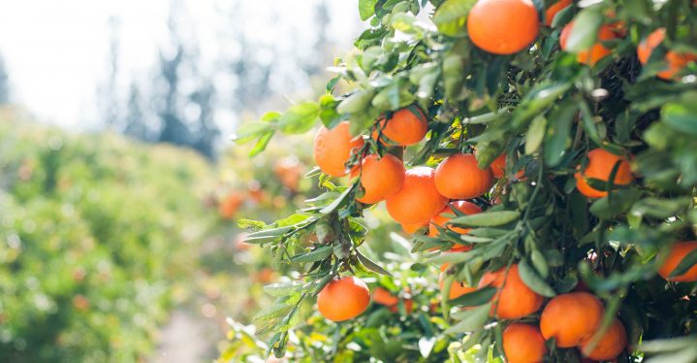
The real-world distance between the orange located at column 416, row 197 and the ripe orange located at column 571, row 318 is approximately 22.7 cm.
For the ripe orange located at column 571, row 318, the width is 6.8 cm.
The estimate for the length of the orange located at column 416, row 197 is 7.1 cm.
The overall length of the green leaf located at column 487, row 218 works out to 7.3 cm.
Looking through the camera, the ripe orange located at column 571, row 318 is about 97.4 cm away.
